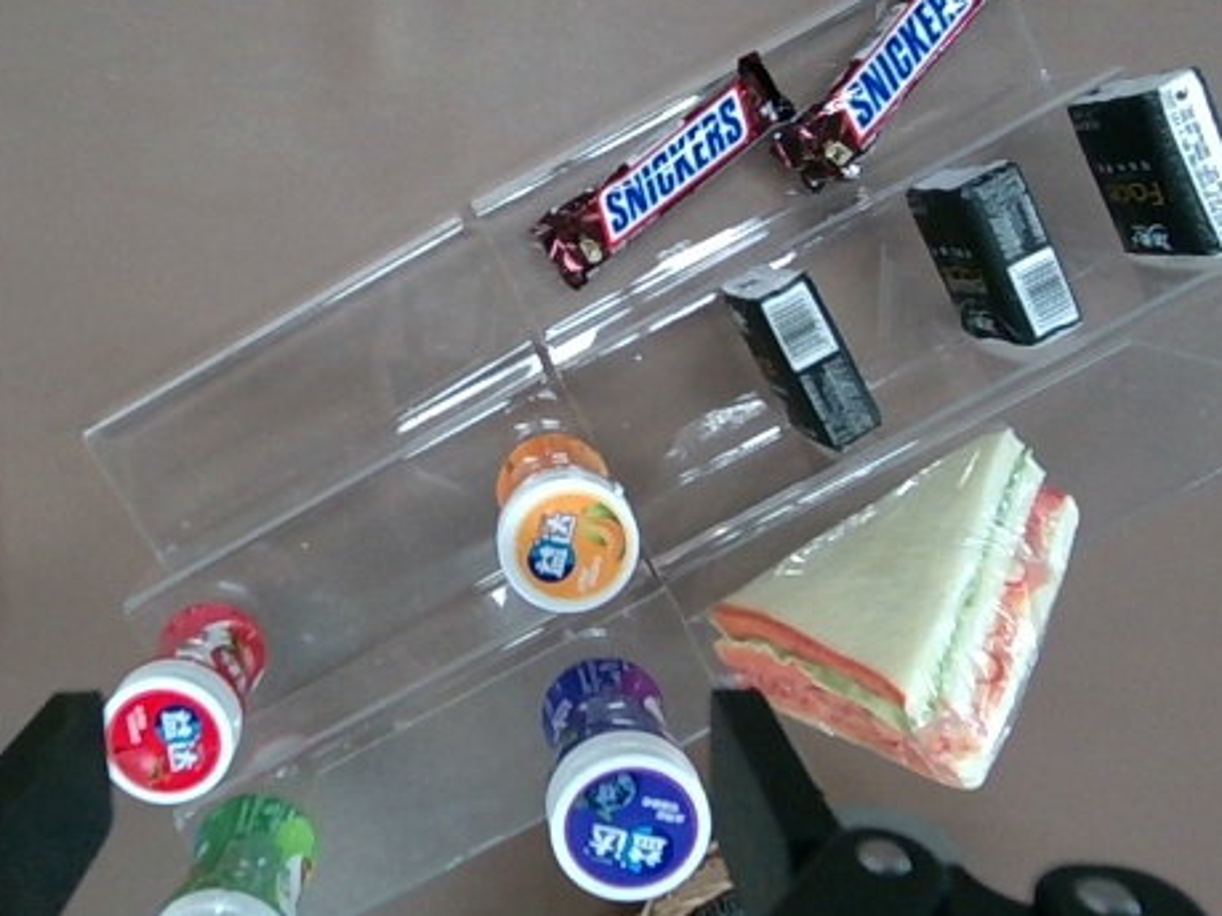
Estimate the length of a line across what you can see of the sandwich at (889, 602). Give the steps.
Actual size ≈ 12.1 cm
Edges: (832, 734), (956, 452)
Size in pixels = √((956 - 832)² + (734 - 452)²) = 308 px
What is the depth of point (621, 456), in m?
0.564
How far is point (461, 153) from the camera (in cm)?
54.4
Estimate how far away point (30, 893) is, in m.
0.114
